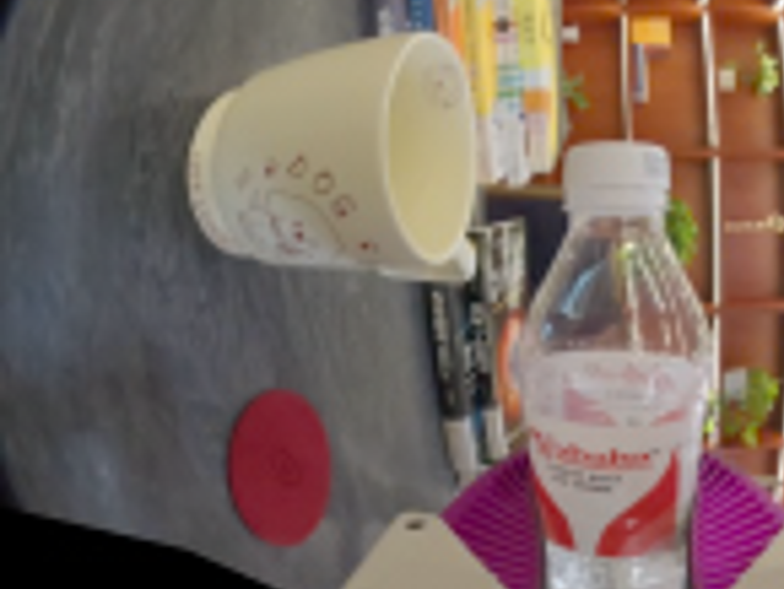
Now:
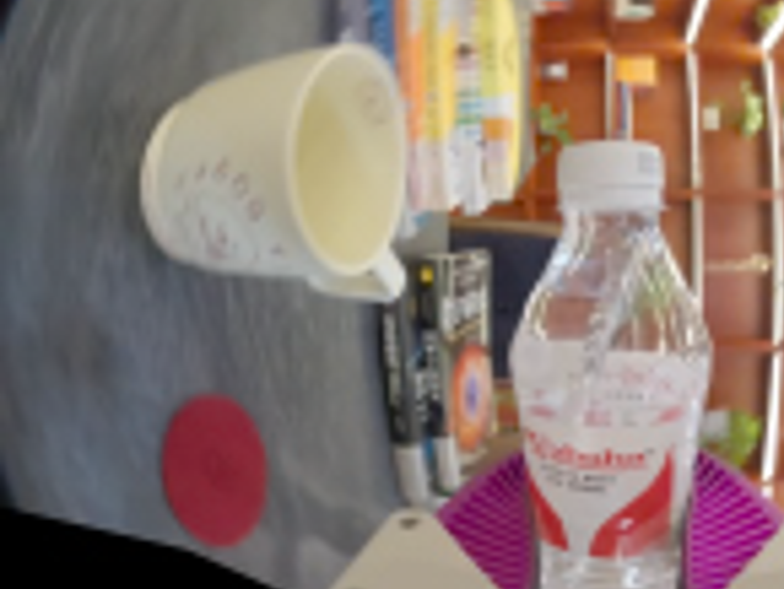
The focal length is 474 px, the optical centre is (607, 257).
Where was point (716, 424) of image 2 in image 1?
[737, 382]
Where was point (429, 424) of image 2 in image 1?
[477, 395]
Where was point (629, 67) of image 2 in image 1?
[644, 29]
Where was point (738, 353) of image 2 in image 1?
[757, 312]
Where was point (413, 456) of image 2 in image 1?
[463, 429]
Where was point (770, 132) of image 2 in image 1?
out of view
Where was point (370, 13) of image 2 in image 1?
out of view
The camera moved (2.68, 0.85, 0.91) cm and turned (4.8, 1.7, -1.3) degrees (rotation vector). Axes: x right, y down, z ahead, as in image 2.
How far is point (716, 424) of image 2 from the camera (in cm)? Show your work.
In image 1: (737, 382)
Lens distortion: too large to triangulate
Depth ~ 231.2 cm
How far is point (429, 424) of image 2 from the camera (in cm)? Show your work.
In image 1: (477, 395)
Lens distortion: too large to triangulate
Depth ~ 40.8 cm
